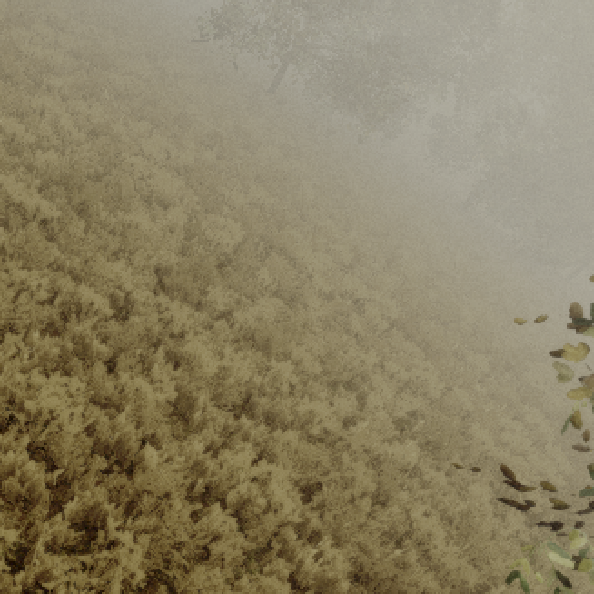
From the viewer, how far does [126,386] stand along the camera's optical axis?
622 cm

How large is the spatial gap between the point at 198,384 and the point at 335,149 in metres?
22.8

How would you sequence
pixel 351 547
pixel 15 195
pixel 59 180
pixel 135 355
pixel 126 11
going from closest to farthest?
1. pixel 351 547
2. pixel 135 355
3. pixel 15 195
4. pixel 59 180
5. pixel 126 11

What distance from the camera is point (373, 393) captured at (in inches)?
360

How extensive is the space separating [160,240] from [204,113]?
11.1 m

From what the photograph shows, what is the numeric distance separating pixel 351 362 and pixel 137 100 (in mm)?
9123

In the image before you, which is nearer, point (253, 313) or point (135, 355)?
point (135, 355)

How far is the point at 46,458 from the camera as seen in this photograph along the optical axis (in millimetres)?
4860

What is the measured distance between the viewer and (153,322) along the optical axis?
7.11 m

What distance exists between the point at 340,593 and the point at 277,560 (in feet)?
2.25

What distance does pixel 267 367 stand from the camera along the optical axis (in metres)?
8.32

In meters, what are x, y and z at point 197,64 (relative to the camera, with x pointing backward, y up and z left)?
(-25.38, 10.24, 4.53)

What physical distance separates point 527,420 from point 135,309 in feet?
27.9

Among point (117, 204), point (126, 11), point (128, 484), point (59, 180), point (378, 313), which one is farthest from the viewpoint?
point (126, 11)

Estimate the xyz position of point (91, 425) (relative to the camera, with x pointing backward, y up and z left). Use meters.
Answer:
(-5.39, -1.26, 2.01)

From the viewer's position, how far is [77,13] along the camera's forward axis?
2052cm

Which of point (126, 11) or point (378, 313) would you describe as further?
point (126, 11)

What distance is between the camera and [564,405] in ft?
46.9

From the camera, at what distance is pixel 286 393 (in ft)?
26.2

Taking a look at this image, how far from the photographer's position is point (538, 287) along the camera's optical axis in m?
28.2

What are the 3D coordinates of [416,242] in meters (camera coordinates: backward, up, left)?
(-20.44, 1.79, -3.75)

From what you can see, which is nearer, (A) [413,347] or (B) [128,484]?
(B) [128,484]
